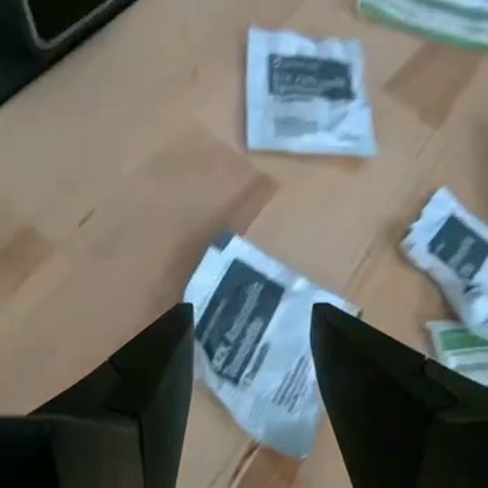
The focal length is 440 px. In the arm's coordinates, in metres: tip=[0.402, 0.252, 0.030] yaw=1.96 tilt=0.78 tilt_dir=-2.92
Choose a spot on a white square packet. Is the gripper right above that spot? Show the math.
White square packet: at (309, 109)
Where the gripper would land: (234, 341)
Offset right in the picture ≈ 0.030 m
Offset up in the picture ≈ 0.091 m
Picture right, in the arm's axes = (cos(yaw), sin(yaw)) = (cos(1.96), sin(1.96)) = (-0.379, 0.925)
Picture up, in the arm's axes = (-sin(yaw), cos(yaw)) = (-0.925, -0.379)
Move = offset right * picture right + offset up * picture up = 0.030 * (-0.379, 0.925) + 0.091 * (-0.925, -0.379) = (-0.096, -0.007) m
Target = tip + move = (0.402, 0.252) + (-0.096, -0.007) = (0.306, 0.245) m
Distance to move = sqrt((-0.096)^2 + (-0.007)^2) = 0.096 m
Lined up (within 0.02 m)? 0.096 >= 0.02, so no
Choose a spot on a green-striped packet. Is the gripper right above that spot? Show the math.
Green-striped packet: at (477, 25)
Where the gripper would land: (234, 341)
Offset right in the picture ≈ 0.122 m
Offset up in the picture ≈ 0.156 m
Picture right, in the arm's axes = (cos(yaw), sin(yaw)) = (cos(1.96), sin(1.96)) = (-0.379, 0.925)
Picture up, in the arm's axes = (-sin(yaw), cos(yaw)) = (-0.925, -0.379)
Move = offset right * picture right + offset up * picture up = 0.122 * (-0.379, 0.925) + 0.156 * (-0.925, -0.379) = (-0.191, 0.054) m
Target = tip + move = (0.402, 0.252) + (-0.191, 0.054) = (0.211, 0.306) m
Distance to move = sqrt((-0.191)^2 + 0.054^2) = 0.198 m
Lined up (within 0.02 m)? 0.198 >= 0.02, so no
